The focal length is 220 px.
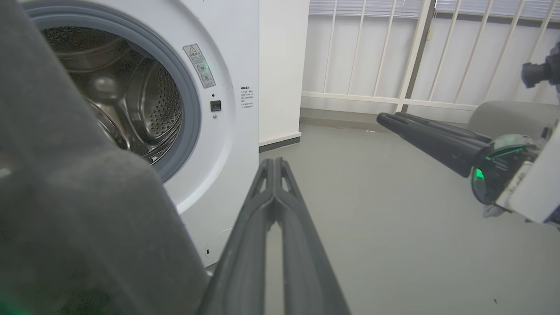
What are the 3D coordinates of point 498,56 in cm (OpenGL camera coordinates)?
(176.7, 74.9, -164.2)

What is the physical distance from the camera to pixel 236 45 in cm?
41.6

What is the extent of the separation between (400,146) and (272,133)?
0.918m

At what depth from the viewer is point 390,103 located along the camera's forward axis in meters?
2.012

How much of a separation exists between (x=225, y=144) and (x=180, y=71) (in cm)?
17.9

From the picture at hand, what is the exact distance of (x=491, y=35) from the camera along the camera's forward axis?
1.603 metres

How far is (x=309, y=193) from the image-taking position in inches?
39.42

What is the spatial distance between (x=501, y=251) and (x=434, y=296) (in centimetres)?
36.8

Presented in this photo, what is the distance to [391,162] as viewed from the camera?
1290 millimetres

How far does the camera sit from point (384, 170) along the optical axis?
1190 mm

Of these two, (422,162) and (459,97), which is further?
(459,97)

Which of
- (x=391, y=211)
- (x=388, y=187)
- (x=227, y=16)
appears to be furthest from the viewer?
(x=388, y=187)

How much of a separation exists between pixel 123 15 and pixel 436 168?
1483 mm

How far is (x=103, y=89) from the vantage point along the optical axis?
637mm

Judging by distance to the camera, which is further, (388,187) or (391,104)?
(391,104)

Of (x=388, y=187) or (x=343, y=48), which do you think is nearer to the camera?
(x=388, y=187)

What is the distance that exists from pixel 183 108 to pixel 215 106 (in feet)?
0.207

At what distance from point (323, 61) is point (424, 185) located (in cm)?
139.4

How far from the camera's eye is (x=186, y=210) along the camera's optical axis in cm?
49.0

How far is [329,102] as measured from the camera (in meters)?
2.146

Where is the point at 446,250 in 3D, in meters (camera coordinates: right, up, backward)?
(0.573, -0.347, -0.713)

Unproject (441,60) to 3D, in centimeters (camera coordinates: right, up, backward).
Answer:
(136.8, 75.8, -177.8)

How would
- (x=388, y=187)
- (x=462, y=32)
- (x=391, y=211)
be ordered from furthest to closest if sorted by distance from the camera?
(x=462, y=32)
(x=388, y=187)
(x=391, y=211)
